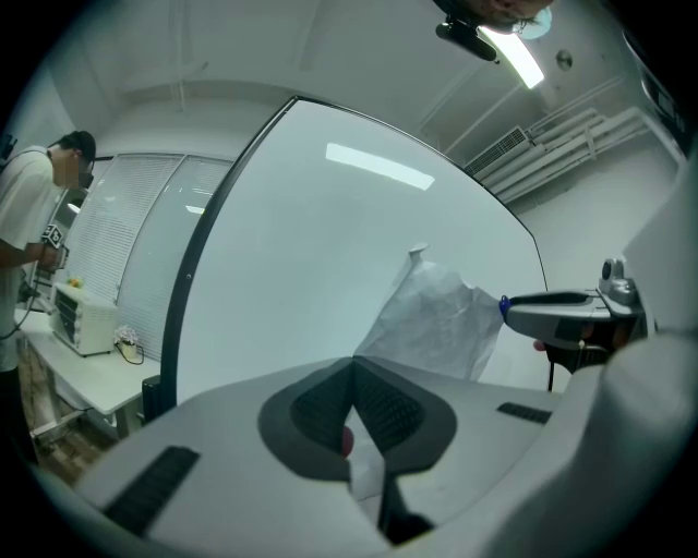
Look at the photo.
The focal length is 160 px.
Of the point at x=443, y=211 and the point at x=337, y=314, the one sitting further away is the point at x=443, y=211.
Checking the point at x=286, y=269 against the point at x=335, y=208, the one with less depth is the point at x=286, y=269.
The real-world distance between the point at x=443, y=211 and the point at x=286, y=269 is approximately 294 millimetres.
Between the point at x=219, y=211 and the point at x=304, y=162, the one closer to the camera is the point at x=219, y=211.
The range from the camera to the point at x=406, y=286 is 201 millimetres.
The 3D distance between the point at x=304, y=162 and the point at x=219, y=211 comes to 133 millimetres.
